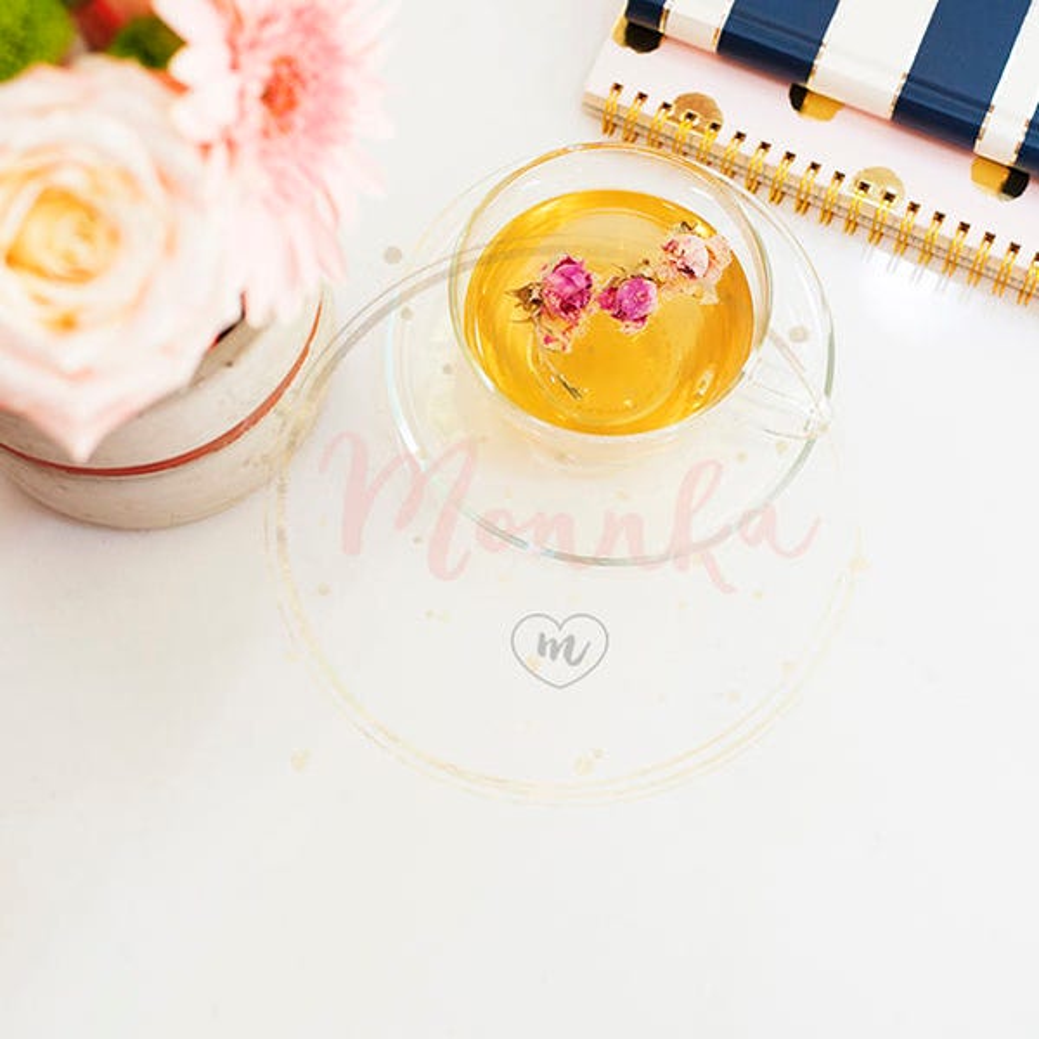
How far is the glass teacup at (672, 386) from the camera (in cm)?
63.0
